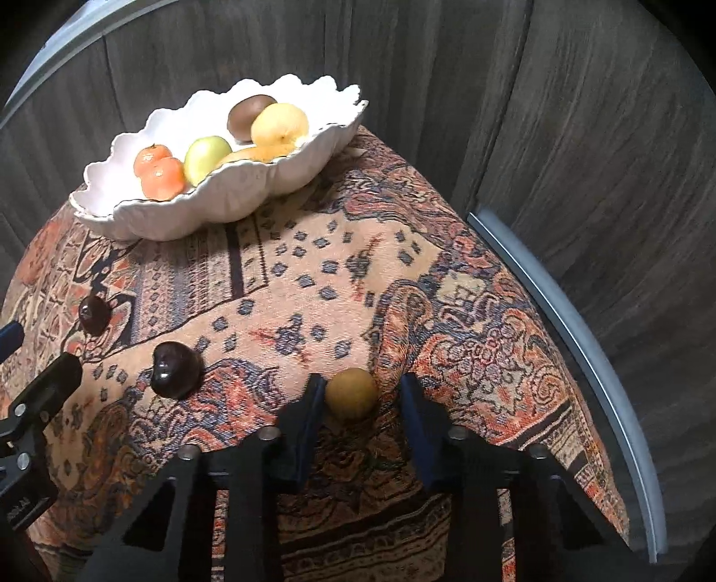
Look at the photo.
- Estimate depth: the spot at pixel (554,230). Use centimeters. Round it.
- 21 centimeters.
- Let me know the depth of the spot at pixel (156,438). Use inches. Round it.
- 4 inches.
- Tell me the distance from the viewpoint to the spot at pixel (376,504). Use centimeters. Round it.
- 10 centimeters.
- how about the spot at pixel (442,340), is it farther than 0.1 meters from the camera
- Yes.
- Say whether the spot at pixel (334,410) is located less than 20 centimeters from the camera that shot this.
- Yes.
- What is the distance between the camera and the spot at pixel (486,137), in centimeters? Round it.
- 23 centimeters.
